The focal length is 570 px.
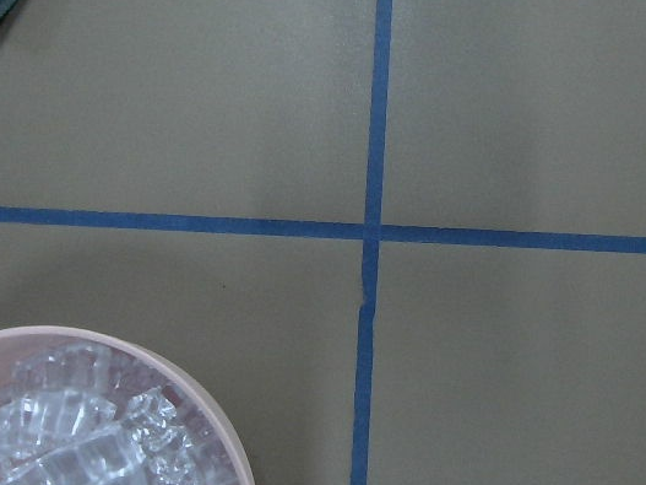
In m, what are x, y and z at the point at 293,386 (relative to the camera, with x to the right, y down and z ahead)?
(-0.018, 0.087, 0.346)

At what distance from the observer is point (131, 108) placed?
36.8 centimetres

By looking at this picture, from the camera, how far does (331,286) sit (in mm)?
349

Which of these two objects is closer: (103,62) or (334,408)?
(334,408)

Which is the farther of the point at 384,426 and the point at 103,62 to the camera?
the point at 103,62

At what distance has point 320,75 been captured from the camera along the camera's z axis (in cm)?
36.1

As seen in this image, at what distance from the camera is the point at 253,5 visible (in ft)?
1.206

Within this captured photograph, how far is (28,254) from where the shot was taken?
365mm

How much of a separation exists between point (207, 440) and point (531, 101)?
0.273 meters

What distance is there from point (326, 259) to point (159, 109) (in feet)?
0.471

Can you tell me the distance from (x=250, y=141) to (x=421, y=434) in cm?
20.8

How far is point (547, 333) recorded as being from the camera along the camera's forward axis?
13.31 inches

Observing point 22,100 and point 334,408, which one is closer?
point 334,408

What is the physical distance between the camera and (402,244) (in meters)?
0.348

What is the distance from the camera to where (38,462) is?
0.953 ft

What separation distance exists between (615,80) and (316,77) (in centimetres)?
18.7

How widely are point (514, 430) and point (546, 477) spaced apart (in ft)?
0.106

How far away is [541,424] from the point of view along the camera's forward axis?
1.096ft

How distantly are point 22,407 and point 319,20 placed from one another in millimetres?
280

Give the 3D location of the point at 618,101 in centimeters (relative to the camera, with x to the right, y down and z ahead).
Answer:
(18.4, -8.8, 34.6)

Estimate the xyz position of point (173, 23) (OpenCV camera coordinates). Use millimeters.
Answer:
(-97, -141, 370)
